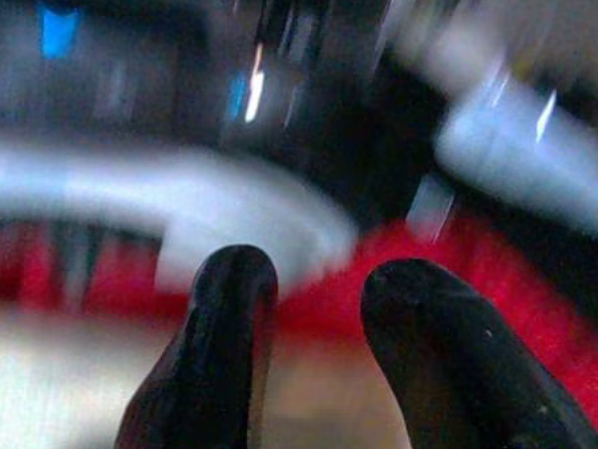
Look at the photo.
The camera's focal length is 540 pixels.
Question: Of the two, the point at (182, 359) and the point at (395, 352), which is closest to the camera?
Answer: The point at (182, 359).

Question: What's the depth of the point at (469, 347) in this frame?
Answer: 69 mm.

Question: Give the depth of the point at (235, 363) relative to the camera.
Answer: 66 mm.

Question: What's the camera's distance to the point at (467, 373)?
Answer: 66 mm.

